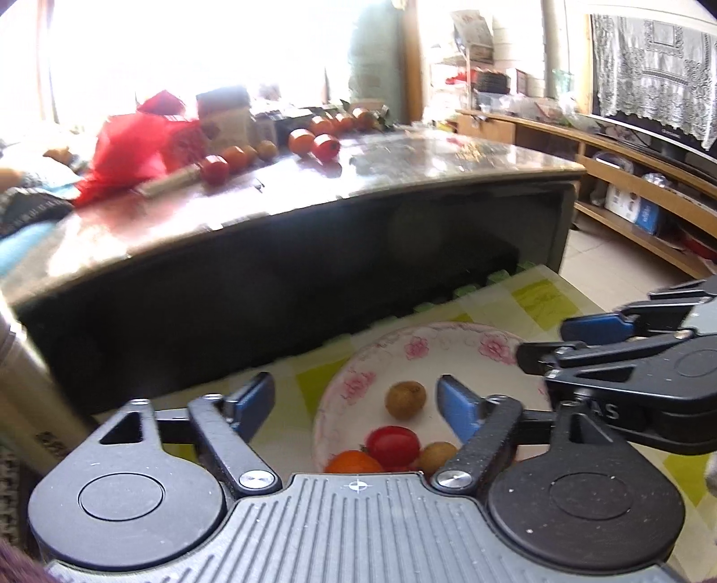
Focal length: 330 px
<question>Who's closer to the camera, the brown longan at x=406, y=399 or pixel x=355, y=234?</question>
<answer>The brown longan at x=406, y=399, it seems.</answer>
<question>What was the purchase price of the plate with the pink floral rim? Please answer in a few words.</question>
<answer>The photo cannot show that.</answer>
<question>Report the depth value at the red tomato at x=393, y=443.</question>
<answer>Around 18.6 centimeters.</answer>
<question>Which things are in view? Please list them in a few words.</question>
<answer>Gripper, floral plate, round fruits, red bag, counter, shelves, television.</answer>
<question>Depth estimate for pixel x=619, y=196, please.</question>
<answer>Roughly 90.6 centimeters.</answer>
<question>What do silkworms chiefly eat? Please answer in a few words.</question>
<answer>Mulberry leaves.</answer>
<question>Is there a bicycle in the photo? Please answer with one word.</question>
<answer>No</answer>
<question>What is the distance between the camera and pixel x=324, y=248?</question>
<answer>About 23.9 centimeters.</answer>
